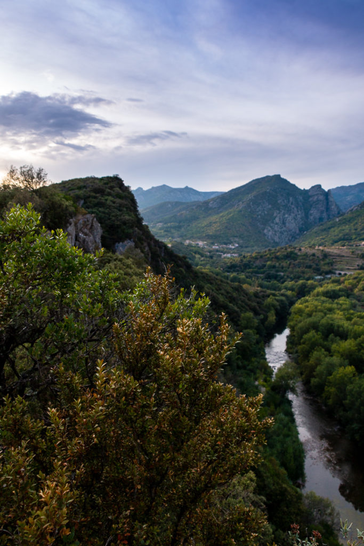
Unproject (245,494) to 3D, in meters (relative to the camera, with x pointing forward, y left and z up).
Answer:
(16.77, -3.81, -13.14)

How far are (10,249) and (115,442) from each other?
5050 millimetres

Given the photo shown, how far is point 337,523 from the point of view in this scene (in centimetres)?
2102

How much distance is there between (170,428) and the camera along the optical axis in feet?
17.0

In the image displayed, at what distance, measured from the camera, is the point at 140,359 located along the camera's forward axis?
576 centimetres

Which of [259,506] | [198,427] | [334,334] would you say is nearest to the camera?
[198,427]

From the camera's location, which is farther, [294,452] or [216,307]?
[216,307]

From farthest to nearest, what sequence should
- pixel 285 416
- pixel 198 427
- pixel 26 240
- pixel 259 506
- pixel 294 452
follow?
pixel 285 416 → pixel 294 452 → pixel 259 506 → pixel 26 240 → pixel 198 427

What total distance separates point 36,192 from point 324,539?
119ft

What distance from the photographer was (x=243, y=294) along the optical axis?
251 feet

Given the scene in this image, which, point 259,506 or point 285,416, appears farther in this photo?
point 285,416

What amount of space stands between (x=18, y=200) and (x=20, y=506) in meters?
23.9

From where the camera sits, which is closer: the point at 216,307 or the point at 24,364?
the point at 24,364

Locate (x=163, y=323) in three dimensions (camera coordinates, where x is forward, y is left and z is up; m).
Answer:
(7.36, 0.49, -1.32)

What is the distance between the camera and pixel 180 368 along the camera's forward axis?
205 inches

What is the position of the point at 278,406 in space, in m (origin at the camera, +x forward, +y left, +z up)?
(34.94, -11.96, -16.55)

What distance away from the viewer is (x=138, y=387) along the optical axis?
5.27 metres

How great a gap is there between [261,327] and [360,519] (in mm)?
40231

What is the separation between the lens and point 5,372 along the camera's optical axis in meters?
9.80

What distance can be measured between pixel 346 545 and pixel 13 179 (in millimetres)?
43509

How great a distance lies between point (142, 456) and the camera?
5.21 metres

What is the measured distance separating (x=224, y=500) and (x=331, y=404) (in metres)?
27.0

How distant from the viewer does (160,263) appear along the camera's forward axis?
5259 cm
